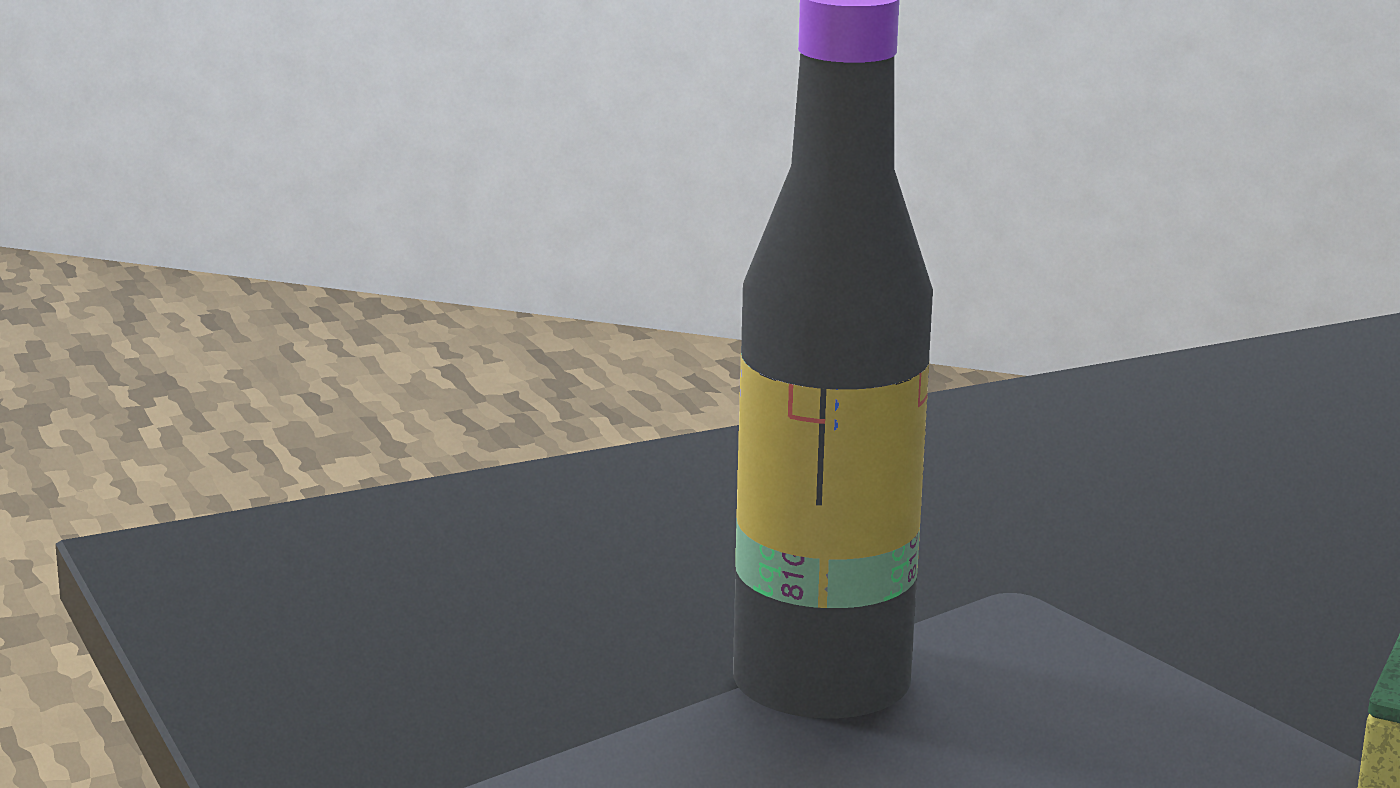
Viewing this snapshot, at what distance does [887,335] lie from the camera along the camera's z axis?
0.745m

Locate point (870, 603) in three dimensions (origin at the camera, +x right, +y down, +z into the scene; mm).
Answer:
(55, 67, 778)

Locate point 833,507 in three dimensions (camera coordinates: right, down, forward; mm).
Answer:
(42, 36, 762)

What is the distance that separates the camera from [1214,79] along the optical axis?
3198 mm

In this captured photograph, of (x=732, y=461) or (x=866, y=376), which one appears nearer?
(x=866, y=376)

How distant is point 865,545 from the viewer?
76.9 centimetres

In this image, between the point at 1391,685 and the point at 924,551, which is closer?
the point at 1391,685

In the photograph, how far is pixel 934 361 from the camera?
345.8 centimetres

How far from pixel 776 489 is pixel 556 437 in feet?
7.961

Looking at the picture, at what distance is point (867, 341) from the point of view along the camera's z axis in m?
0.743

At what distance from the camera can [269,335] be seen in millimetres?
3519

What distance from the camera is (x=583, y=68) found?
3463 millimetres

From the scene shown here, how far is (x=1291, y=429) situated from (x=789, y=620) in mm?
344

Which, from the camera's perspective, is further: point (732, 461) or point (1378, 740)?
point (732, 461)

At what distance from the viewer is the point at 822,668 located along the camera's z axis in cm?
78.3

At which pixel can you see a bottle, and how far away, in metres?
(833,393), 0.748 metres

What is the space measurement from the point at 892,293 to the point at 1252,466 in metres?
0.311

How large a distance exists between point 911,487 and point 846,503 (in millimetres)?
25
